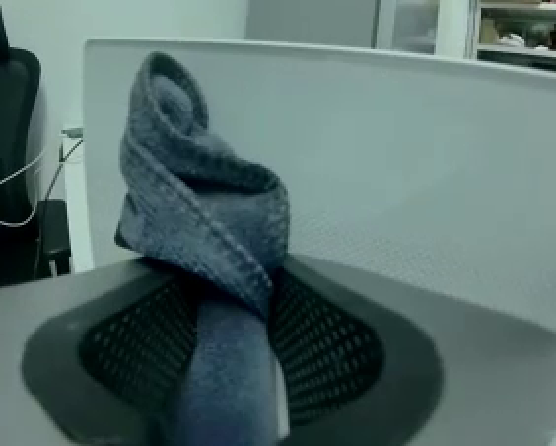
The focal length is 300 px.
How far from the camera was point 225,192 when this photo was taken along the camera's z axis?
9.2 centimetres

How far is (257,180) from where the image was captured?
3.70 inches

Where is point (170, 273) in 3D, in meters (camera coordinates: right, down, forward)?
(-0.032, 0.016, 0.091)

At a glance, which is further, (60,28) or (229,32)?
(229,32)

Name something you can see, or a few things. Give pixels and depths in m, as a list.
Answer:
- cloth (204, 257): 0.088 m

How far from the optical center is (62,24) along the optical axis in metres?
0.612

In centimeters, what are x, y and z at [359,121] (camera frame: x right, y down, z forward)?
(2.6, -3.0, 8.7)

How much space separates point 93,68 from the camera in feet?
0.436

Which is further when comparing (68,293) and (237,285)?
(237,285)

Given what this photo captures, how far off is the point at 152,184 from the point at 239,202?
2.7cm

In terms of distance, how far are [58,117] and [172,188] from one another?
994 millimetres

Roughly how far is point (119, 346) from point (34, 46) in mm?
1007

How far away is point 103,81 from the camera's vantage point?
0.436 feet

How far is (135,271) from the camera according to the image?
8.8 centimetres

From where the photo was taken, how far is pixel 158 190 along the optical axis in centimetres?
8.6

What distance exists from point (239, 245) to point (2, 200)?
92.9cm

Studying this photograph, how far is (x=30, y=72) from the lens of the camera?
588mm
